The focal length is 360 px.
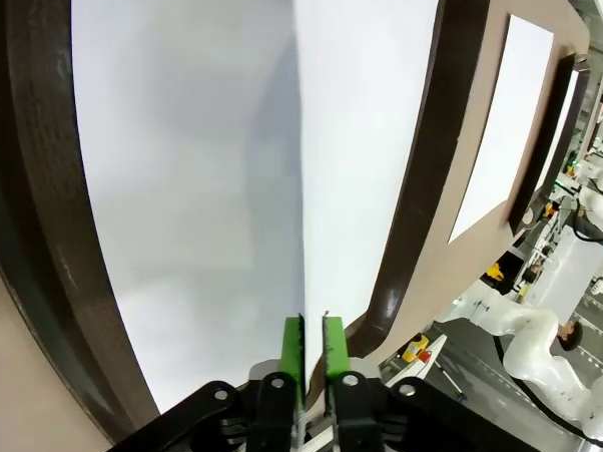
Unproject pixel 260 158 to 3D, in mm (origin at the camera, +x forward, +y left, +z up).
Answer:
(170, 19, 32)

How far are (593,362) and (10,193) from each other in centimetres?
562.7

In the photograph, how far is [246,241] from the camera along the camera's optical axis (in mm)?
194

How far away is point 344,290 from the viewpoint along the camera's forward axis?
30.4cm

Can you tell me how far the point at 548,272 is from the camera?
2.02 m

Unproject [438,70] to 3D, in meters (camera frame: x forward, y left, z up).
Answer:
(0.230, -0.098, 0.111)

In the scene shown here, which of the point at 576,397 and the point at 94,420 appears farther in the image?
the point at 576,397

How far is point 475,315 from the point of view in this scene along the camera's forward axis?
902 millimetres

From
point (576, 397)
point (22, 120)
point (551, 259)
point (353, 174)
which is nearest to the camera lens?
point (22, 120)

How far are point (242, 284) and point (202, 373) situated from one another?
7.5 cm

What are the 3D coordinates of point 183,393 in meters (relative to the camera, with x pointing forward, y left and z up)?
(0.224, 0.082, -0.116)

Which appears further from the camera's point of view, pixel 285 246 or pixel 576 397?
pixel 576 397

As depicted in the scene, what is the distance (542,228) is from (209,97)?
266.0 centimetres

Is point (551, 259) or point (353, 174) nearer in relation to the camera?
point (353, 174)

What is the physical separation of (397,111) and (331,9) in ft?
0.31

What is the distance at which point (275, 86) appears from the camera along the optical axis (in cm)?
15.4

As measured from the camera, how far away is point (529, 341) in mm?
799

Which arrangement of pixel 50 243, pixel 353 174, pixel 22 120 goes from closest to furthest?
1. pixel 22 120
2. pixel 50 243
3. pixel 353 174

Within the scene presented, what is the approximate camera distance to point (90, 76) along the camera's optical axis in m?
0.10

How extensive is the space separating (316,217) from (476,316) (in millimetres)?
863

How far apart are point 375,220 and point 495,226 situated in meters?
0.43

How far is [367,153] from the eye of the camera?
226 mm

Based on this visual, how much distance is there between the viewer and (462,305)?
92.3 cm
